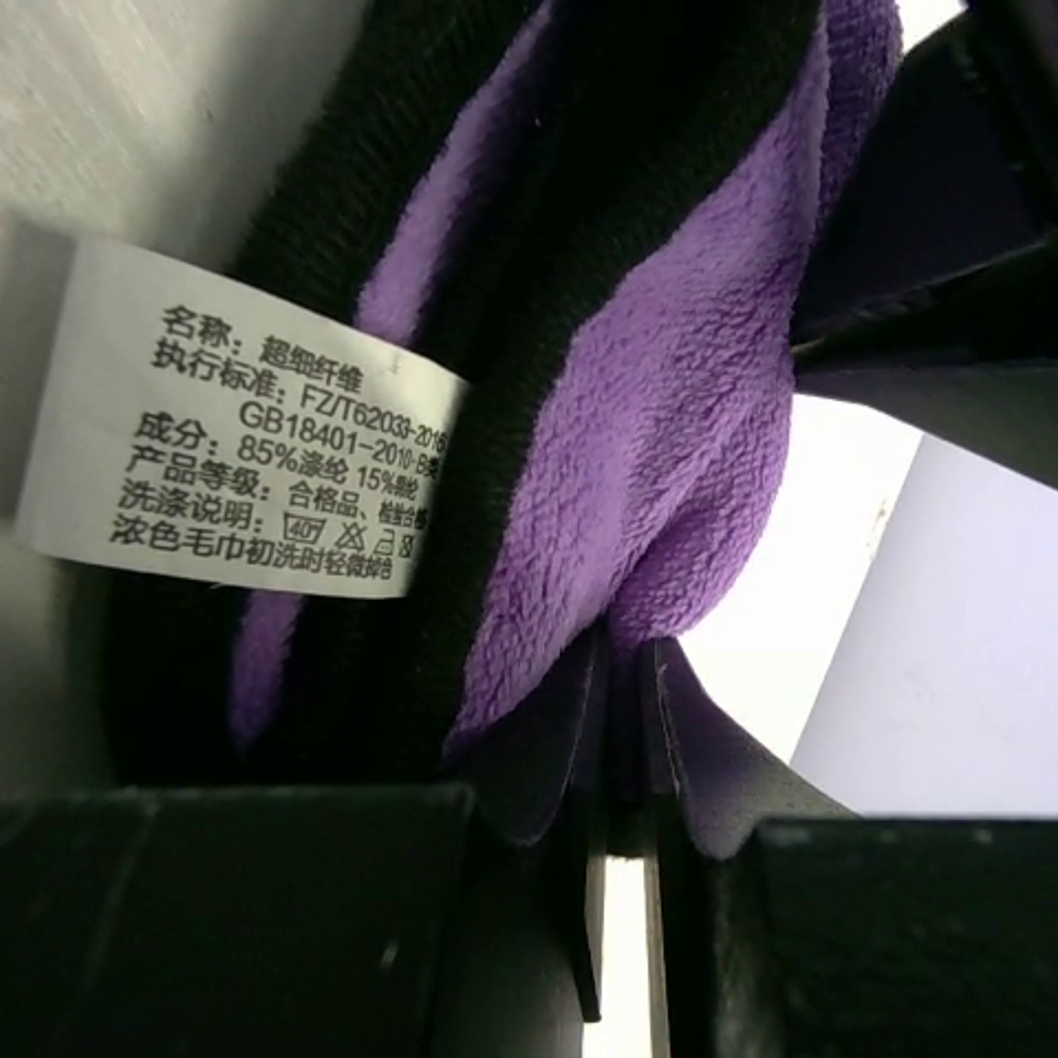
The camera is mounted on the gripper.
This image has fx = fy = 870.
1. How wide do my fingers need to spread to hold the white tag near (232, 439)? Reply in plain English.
The width of the white tag near (232, 439) is 0.9 inches.
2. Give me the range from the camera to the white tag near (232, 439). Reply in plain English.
From the viewpoint of this photo, the white tag near (232, 439) is 2.5 inches away.
